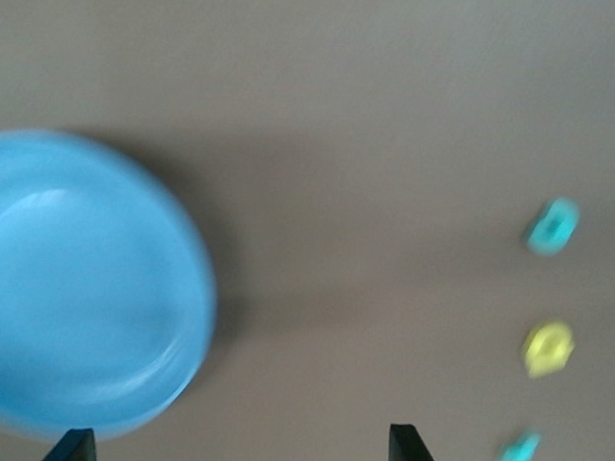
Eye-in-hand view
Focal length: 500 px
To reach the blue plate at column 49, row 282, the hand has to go left.
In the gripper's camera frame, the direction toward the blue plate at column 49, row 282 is up.
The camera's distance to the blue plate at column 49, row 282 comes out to 313 mm.
